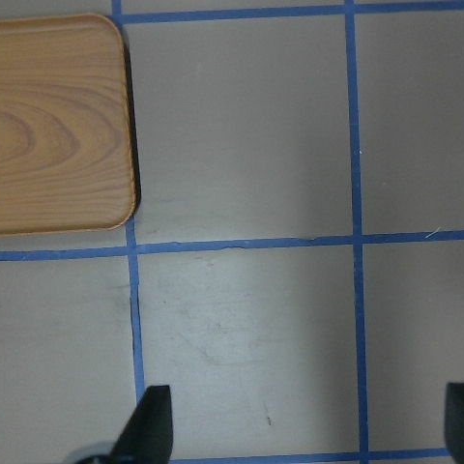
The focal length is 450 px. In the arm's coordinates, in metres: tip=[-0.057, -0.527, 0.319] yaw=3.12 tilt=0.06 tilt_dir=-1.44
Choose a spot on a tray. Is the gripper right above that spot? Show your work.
Tray: pixel (45, 147)
Going straight down, the gripper lands at: (285, 272)
Error right in the picture ≈ -0.250 m
Error up in the picture ≈ 0.136 m
Picture right, in the arm's axes = (cos(yaw), sin(yaw)) = (cos(3.12), sin(3.12)) = (-1.000, 0.022)
Picture up, in the arm's axes = (-sin(yaw), cos(yaw)) = (-0.022, -1.000)
Move = error right * picture right + error up * picture up = -0.250 * (-1.000, 0.022) + 0.136 * (-0.022, -1.000) = (0.247, -0.142) m
Goal = tip + move = (-0.057, -0.527) + (0.247, -0.142) = (0.190, -0.669) m
Length of the move = sqrt(0.247^2 + (-0.142)^2) = 0.285 m
Lined up (within 0.02 m)? 0.285 >= 0.02, so no
